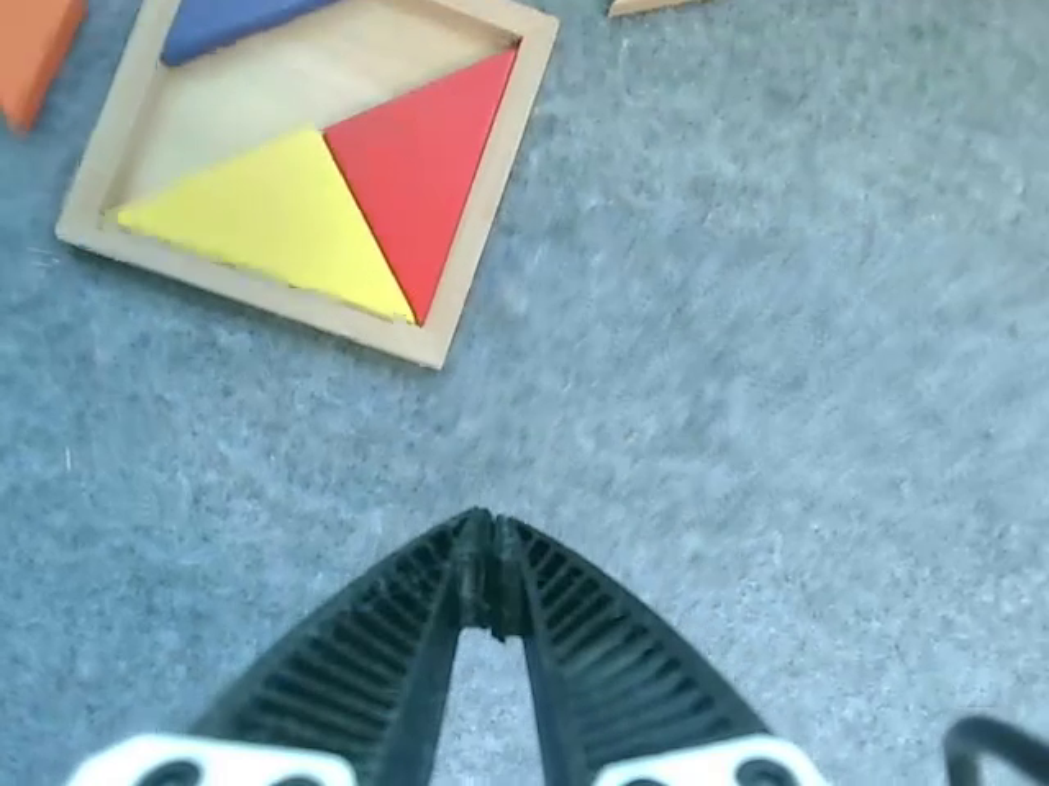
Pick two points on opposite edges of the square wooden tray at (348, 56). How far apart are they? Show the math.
Real size ≈ 12.0 cm
Opposite edges: (120, 64), (500, 194)
Apparent size = √((500 − 120)² + (194 − 64)²) = 402 px
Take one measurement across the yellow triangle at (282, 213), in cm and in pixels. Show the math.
Real size ≈ 4.7 cm
Opposite edges: (263, 272), (311, 129)
Apparent size = √((311 − 263)² + (272 − 129)²) = 151 px
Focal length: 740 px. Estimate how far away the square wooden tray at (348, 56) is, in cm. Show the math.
Distance from the camera = focal length × real size ÷ apparent size = 740 × 12.0 ÷ 402 = 22.1 cm
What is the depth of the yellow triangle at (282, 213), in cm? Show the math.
Distance from the camera = focal length × real size ÷ apparent size = 740 × 4.7 ÷ 151 = 23.0 cm
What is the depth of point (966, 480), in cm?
25.8
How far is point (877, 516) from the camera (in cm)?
25.3
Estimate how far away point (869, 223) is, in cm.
26.0
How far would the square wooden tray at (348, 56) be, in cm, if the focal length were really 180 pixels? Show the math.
Distance from the camera = focal length × real size ÷ apparent size = 180 × 12.0 ÷ 402 = 5.4 cm
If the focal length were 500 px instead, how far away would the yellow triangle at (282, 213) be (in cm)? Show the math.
Distance from the camera = focal length × real size ÷ apparent size = 500 × 4.7 ÷ 151 = 15.6 cm
